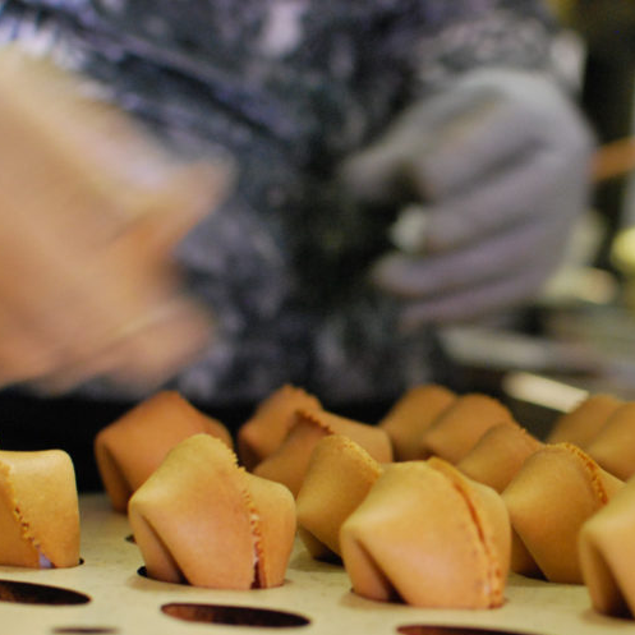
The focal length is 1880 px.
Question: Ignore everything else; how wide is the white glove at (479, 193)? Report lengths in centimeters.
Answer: About 9.0 centimeters.

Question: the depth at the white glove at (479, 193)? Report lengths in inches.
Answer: About 31.0 inches.

